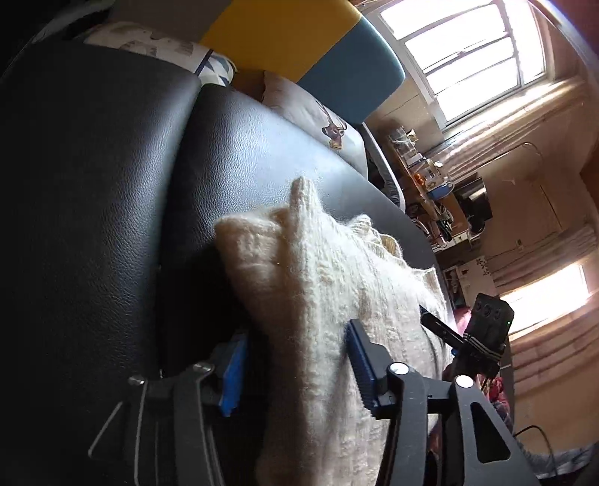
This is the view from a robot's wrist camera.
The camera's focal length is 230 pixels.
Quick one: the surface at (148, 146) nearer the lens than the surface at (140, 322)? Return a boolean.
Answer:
false
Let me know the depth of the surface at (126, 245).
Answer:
approximately 10.7 cm
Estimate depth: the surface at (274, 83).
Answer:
approximately 56.8 cm
